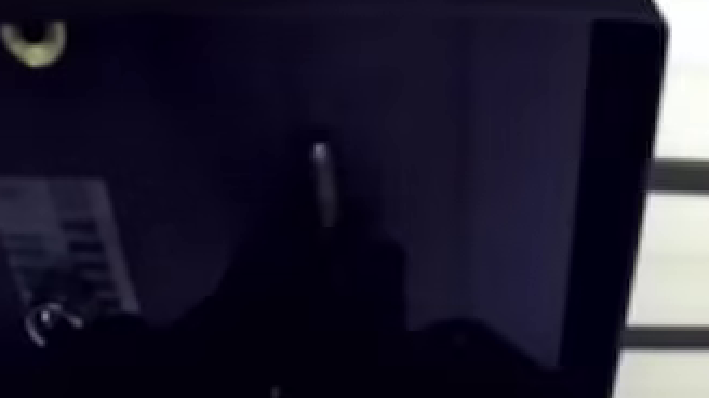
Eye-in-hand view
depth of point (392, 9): 13.2 centimeters
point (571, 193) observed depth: 17.3 centimeters
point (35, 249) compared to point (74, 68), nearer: point (74, 68)
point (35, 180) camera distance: 19.0 centimeters
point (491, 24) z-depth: 15.5 centimeters
